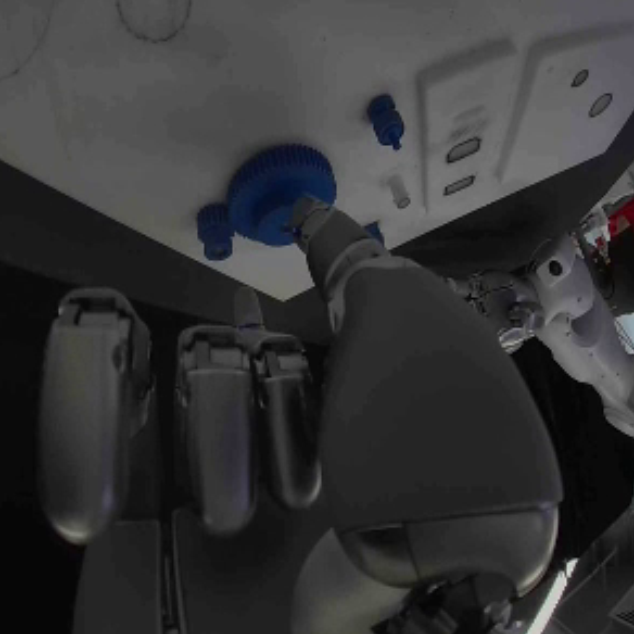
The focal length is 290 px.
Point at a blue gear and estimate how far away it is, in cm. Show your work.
Position in the image: (263, 192)
Edge pixels: (239, 232), (318, 154)
Size in the image = √((318 − 239)² + (232 − 154)²) = 111 px
Physical size ≈ 5.3 cm
Distance from the camera = focal length × physical size / size in the image = 290 × 5.3 / 111 = 13.8 cm
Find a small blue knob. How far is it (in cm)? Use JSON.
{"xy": [213, 224], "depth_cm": 14.7}
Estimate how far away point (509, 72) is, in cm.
11.3
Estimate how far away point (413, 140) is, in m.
0.15
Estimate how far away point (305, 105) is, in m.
0.12
